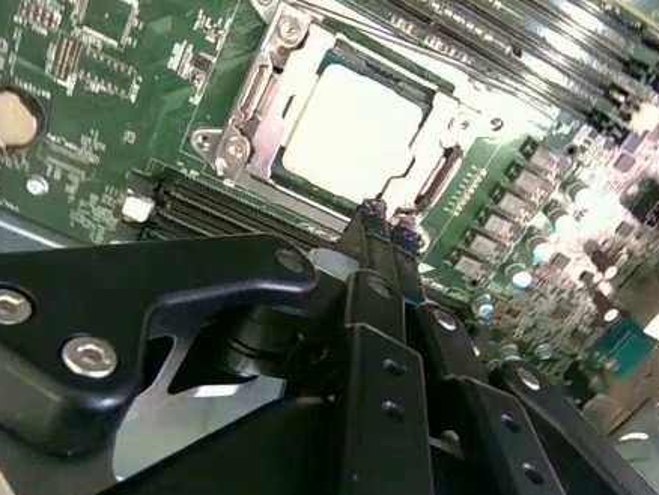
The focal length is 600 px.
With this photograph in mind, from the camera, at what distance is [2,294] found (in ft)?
0.242

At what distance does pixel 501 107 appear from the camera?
220 mm

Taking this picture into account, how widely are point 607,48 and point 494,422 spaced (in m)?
0.169

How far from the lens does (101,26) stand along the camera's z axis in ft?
0.684

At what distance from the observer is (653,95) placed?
205 mm

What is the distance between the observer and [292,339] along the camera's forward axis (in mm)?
108

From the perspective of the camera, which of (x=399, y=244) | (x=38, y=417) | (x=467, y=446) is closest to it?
(x=38, y=417)

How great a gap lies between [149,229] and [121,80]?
0.184ft

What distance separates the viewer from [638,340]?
0.851 feet

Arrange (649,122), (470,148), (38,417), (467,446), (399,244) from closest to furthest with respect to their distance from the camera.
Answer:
(38,417) < (467,446) < (399,244) < (649,122) < (470,148)

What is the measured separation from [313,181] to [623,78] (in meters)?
0.115

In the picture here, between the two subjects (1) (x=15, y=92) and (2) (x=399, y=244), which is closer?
(2) (x=399, y=244)

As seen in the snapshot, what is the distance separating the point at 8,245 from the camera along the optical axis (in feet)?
0.746

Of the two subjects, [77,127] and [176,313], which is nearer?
[176,313]

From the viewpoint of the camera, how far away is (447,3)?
203mm

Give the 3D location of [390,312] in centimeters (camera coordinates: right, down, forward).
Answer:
(1.1, 1.2, 11.1)

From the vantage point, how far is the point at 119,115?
22.2 centimetres

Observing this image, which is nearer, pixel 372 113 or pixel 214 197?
pixel 372 113

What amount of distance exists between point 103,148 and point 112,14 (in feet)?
0.158

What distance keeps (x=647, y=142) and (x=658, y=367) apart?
0.314 feet

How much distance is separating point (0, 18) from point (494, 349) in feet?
0.771

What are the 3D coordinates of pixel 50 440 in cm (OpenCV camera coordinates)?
(-3.2, 2.2, 6.8)

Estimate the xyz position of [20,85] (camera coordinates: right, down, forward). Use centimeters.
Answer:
(-11.1, -5.8, 21.8)
